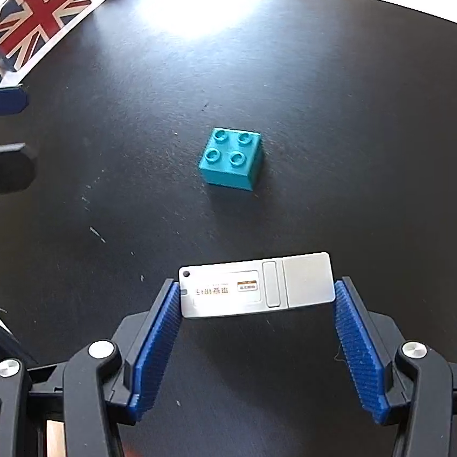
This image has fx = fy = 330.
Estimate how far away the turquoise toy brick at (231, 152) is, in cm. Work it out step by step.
Physical size ≈ 3.5 cm
Endpoints: (226, 186), (235, 130)
Size in pixels = √((235 - 226)² + (186 - 130)²) = 57 px
Distance = focal length × physical size / size in pixels = 330 × 3.5 / 57 = 20.3 cm
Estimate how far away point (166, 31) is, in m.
0.313
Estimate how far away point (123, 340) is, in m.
0.083
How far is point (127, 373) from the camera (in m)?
0.070
